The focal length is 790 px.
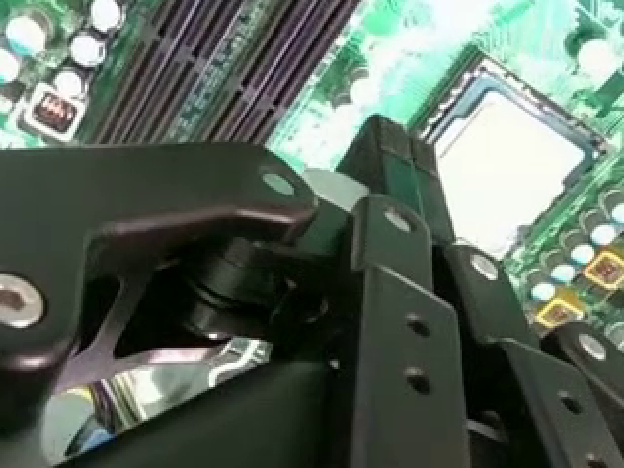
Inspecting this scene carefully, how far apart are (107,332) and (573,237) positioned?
0.455ft

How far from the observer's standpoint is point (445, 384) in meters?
0.089

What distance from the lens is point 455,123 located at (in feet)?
0.607

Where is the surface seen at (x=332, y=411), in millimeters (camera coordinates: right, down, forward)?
(2, 19, 84)

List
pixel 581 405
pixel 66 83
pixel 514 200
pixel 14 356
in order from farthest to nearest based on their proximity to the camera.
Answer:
pixel 514 200, pixel 66 83, pixel 581 405, pixel 14 356

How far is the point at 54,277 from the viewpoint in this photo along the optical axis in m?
0.079

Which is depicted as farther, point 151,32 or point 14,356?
point 151,32

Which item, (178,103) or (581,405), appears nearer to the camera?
(581,405)

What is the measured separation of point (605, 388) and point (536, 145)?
0.084 m

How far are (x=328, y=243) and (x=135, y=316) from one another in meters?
0.031

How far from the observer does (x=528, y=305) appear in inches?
8.46

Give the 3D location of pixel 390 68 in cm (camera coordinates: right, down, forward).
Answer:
(1.8, -3.8, 18.4)

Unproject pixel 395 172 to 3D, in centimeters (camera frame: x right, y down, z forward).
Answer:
(1.6, -1.1, 15.2)

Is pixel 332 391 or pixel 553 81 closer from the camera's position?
pixel 332 391

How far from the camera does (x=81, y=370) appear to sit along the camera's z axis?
0.103 metres

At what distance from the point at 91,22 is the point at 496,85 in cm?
8.9

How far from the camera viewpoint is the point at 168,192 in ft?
0.339

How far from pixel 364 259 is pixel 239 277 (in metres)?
0.019

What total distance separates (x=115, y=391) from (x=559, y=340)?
141mm

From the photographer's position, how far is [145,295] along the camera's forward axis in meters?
0.118

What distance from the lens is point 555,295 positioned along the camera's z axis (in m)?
0.213

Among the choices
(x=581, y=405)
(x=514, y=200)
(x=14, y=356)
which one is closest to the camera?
(x=14, y=356)

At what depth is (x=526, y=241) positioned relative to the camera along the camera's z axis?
20.7 centimetres
